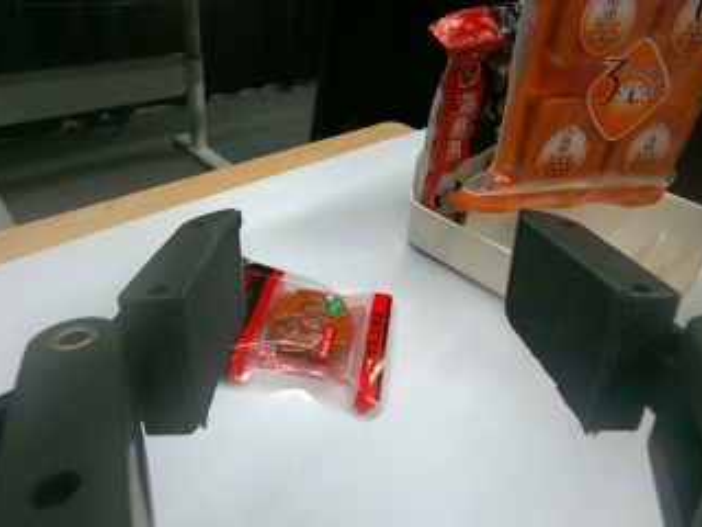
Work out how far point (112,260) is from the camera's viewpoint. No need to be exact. Around 39 cm
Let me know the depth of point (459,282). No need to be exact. Around 43 cm
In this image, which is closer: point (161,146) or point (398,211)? Point (398,211)
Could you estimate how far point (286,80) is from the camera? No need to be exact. Around 264 cm
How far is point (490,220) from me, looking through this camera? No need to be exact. Around 47 cm
